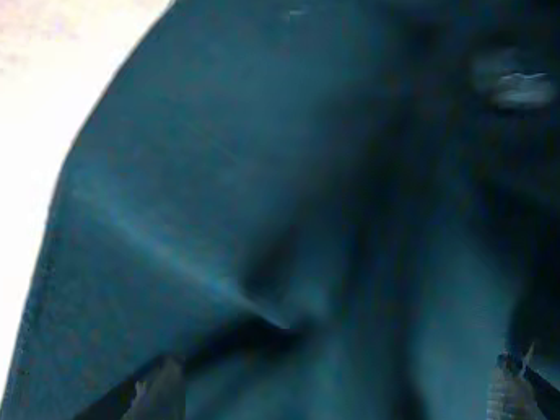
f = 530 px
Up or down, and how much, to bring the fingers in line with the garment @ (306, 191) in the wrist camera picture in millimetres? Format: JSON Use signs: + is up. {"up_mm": 14}
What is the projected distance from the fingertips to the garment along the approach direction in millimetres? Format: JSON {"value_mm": 61}
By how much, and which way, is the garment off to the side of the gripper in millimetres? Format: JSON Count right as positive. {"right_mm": -9}
